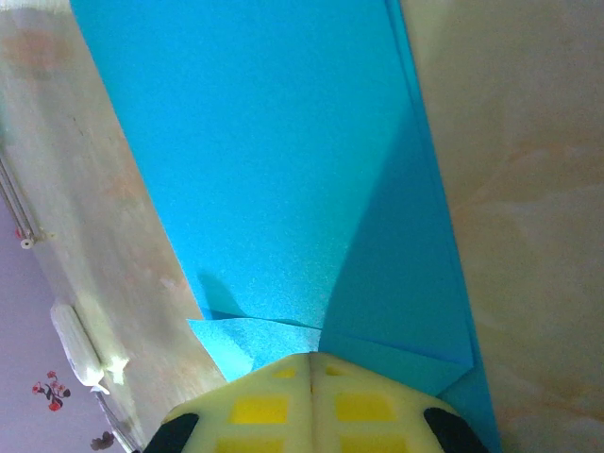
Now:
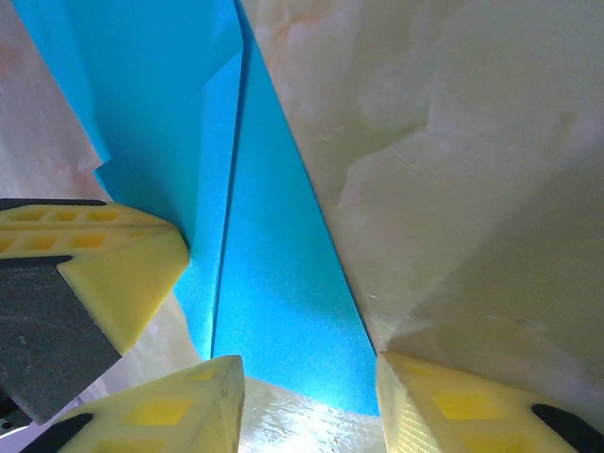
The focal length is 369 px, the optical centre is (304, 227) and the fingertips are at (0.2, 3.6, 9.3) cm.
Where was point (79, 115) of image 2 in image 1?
[182, 262]
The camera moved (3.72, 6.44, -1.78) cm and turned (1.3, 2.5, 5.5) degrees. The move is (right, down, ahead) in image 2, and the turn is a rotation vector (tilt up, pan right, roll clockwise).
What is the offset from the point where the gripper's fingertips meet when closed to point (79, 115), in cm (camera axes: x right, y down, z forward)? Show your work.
Match in image 1: (182, 262)
Lens distortion: small
Corrected for the turn = (182, 262) rotated by (-1.3, -2.5, -5.5) degrees = (168, 284)
Shift in y = 284 − 115 = 169 px
Pixels from centre = 284 − 227 = 57 px
Depth = (focal length × move down − pixels from centre × move ahead) / shift = (369 × 6.44 − 57 × (-1.78)) / 169 = (2376.36 − (-101.46)) / 169 = 2477.82 / 169 = 14.7 cm
Right of the camera = (x − centre x) × depth / focal length = (79 − 304) × 14.7 / 369 = -9.0 cm
Down from the camera = (y − centre y) × depth / focal length = (115 − 227) × 14.7 / 369 = -4.5 cm
Offset = (right, down, depth) − fingertips = (-9.0, -4.5, 14.7) − (0.2, 3.6, 9.3) = (-9.2, -8.1, 5.4) cm
Is that point where the fingertips would close? no
